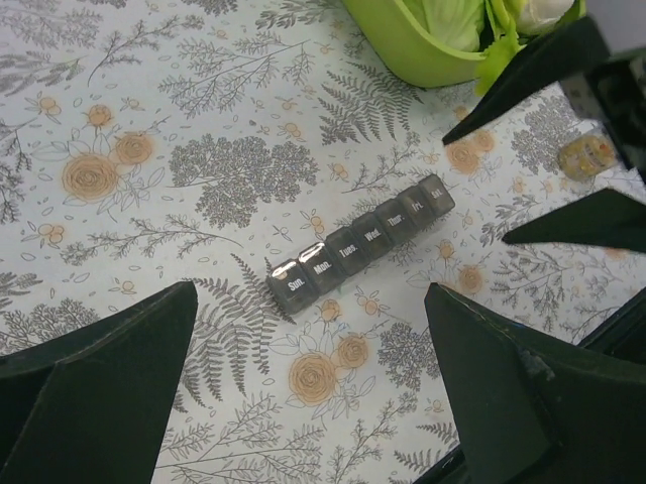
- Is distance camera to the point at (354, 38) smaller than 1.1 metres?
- Yes
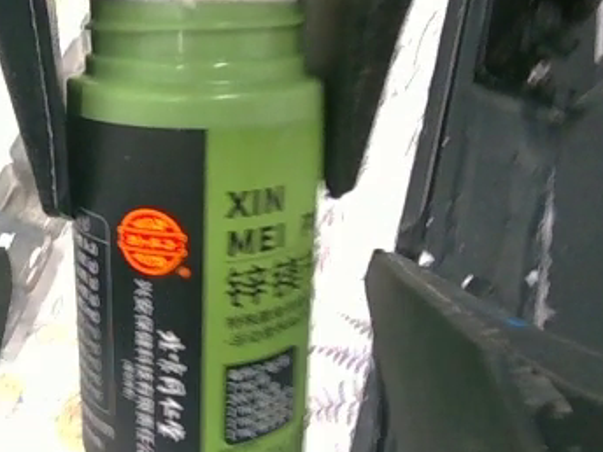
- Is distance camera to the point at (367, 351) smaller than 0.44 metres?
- Yes
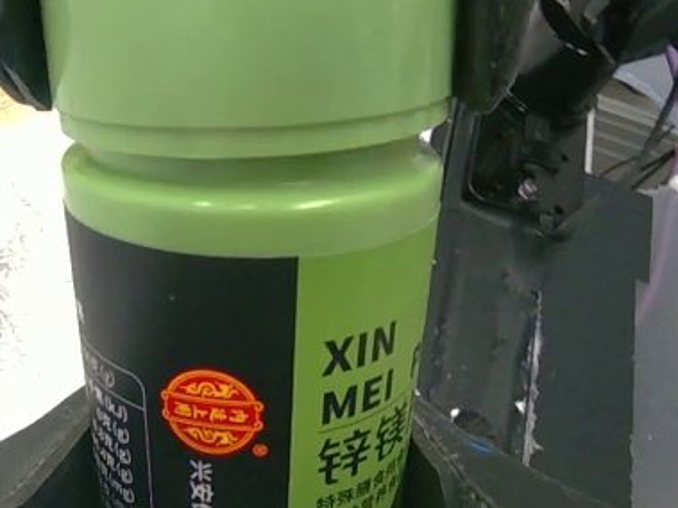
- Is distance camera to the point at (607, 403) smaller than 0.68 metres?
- Yes
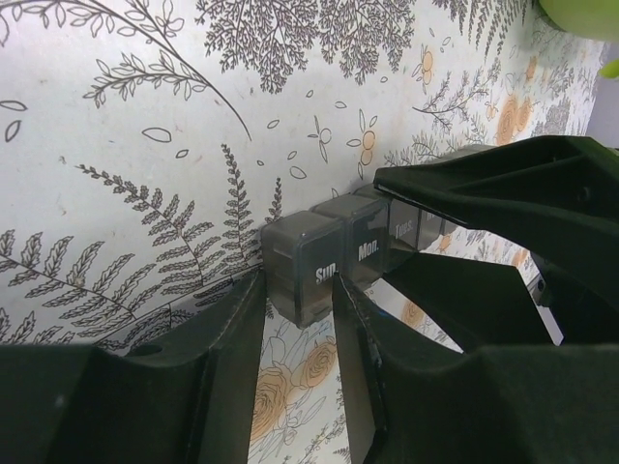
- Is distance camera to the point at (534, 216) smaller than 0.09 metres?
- No
